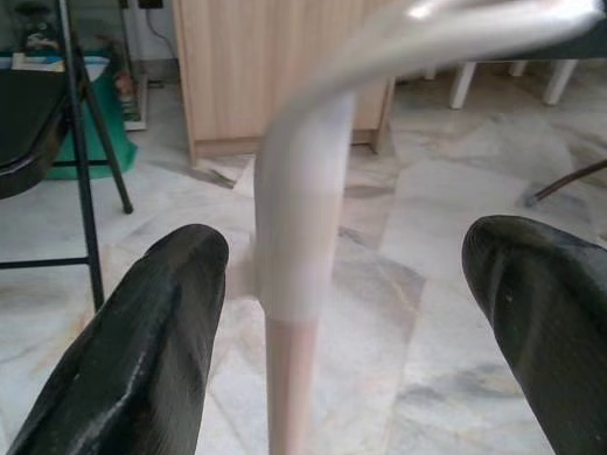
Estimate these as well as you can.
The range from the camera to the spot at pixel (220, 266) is 9.2 cm.
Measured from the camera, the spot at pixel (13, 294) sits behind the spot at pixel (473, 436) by 12.7 cm.
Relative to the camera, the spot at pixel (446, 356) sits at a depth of 89.4 cm.
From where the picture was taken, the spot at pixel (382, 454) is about 74.8 cm away.
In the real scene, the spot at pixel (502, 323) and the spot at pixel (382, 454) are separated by 75.0 cm, point to point.
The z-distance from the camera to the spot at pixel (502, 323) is 8.8 cm.
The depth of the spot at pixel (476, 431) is 79.2 cm.
